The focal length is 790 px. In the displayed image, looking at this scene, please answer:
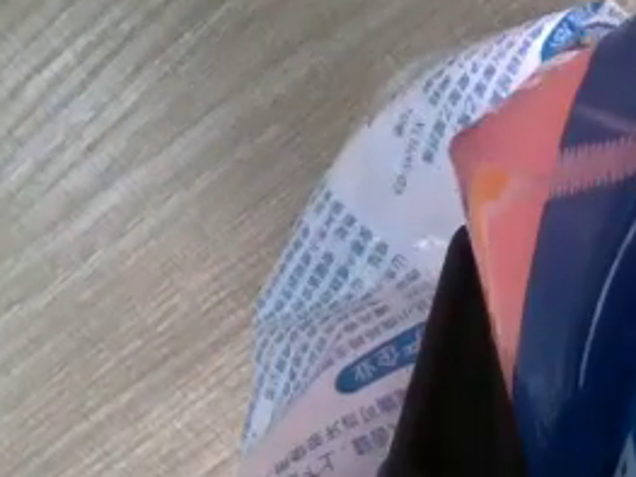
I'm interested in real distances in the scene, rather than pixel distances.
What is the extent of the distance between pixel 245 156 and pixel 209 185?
1.1 cm

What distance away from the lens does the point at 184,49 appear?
0.575 feet

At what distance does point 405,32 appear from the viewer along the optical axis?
0.538ft

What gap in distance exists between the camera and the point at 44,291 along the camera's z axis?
0.655ft

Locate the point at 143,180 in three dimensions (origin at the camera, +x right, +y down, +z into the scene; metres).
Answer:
(-0.037, -0.013, 0.186)

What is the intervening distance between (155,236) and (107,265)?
0.014 meters

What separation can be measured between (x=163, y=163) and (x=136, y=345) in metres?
0.045

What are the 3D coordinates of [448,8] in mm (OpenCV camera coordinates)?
(27, -46, 161)

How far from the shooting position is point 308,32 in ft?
0.553

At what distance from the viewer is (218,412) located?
19.9cm

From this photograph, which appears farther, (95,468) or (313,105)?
(95,468)

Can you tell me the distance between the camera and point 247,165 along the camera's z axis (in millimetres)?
179

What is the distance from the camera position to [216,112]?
0.178m

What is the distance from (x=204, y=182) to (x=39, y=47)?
0.142ft

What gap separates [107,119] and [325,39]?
0.051 m

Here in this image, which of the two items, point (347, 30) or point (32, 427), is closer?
point (347, 30)

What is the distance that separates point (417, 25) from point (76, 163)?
8.1 centimetres

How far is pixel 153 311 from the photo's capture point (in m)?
0.195

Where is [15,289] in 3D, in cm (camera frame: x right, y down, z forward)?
(-6.9, 1.2, 20.1)

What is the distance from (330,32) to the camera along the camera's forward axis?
167 mm
